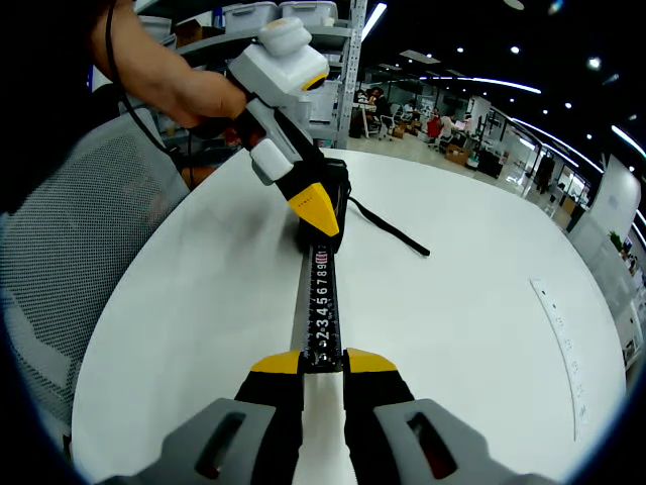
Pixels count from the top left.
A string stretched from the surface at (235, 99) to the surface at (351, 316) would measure 209 millimetres.
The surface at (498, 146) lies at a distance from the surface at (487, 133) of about 404 millimetres.
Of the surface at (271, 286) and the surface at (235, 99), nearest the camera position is the surface at (235, 99).
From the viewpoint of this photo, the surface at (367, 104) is 3230 millimetres away.
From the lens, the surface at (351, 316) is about 180 millimetres away.
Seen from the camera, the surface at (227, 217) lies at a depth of 265 millimetres.
